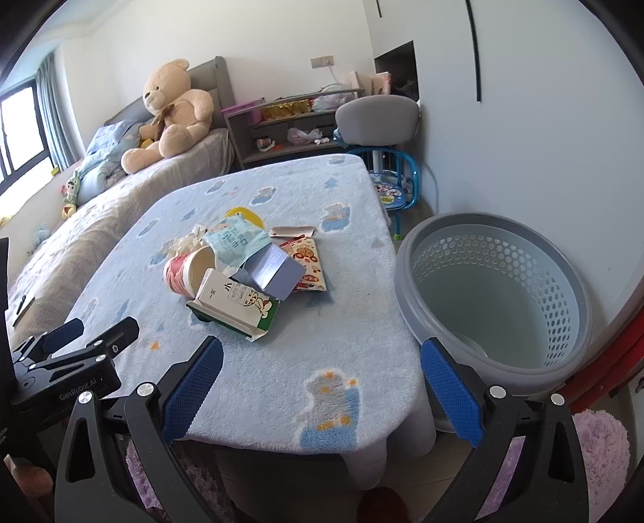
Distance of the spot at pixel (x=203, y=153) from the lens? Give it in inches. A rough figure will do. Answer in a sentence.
I'd say 47 inches.
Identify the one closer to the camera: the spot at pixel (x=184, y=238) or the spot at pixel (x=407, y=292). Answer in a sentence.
The spot at pixel (x=407, y=292) is in front.
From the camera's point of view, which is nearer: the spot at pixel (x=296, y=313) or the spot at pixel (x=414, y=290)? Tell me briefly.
Closer: the spot at pixel (x=414, y=290)
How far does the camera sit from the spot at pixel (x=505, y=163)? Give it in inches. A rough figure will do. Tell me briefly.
Roughly 16 inches from the viewpoint.
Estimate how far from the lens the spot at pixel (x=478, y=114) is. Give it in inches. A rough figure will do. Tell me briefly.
17 inches.
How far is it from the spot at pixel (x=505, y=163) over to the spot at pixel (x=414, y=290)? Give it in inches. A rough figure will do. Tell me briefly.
Just about 18 inches.
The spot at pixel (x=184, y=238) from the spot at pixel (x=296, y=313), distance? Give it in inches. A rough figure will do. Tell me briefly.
Just about 10 inches.
